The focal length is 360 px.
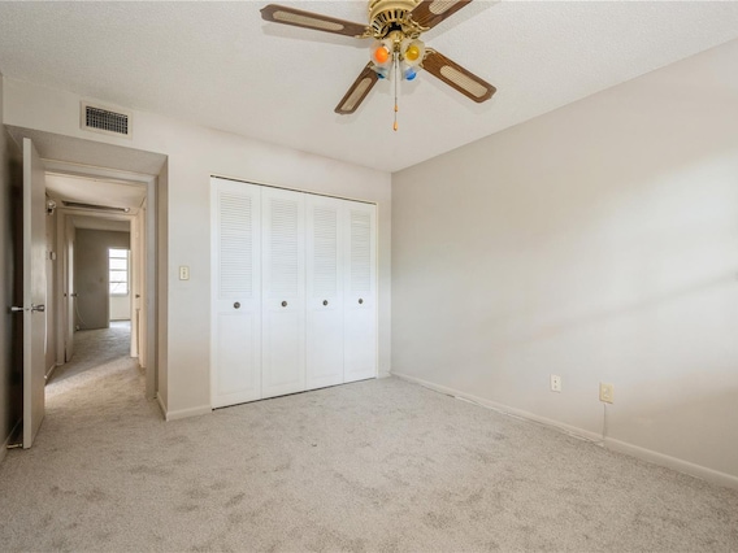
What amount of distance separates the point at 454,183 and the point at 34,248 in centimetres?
333

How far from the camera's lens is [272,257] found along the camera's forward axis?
336cm

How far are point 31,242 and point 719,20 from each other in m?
4.08

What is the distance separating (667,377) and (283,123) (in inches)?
124

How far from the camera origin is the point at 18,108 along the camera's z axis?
2309 mm

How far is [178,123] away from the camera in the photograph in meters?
2.87

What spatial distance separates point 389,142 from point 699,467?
3.08 meters

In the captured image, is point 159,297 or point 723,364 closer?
point 723,364

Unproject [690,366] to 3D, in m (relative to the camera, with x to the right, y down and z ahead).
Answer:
(1.84, 0.52, 2.10)

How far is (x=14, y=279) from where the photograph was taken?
2.64 metres

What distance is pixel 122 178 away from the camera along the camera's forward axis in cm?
323

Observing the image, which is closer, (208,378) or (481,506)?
(481,506)

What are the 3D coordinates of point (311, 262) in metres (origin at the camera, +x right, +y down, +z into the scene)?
(-0.58, -0.14, 3.60)

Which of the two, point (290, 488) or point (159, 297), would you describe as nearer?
point (290, 488)

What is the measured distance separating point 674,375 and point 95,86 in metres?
4.03

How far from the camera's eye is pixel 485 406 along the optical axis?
3.12m

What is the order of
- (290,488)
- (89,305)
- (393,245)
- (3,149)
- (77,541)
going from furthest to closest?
(89,305)
(393,245)
(3,149)
(290,488)
(77,541)

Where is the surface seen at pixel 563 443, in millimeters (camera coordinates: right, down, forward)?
(1299, 1117, 2448)

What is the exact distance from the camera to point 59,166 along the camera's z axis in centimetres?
294

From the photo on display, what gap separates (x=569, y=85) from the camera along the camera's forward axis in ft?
7.77

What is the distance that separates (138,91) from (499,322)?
316 centimetres

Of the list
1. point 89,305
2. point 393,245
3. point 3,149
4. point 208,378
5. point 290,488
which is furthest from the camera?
point 89,305

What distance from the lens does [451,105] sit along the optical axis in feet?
8.54
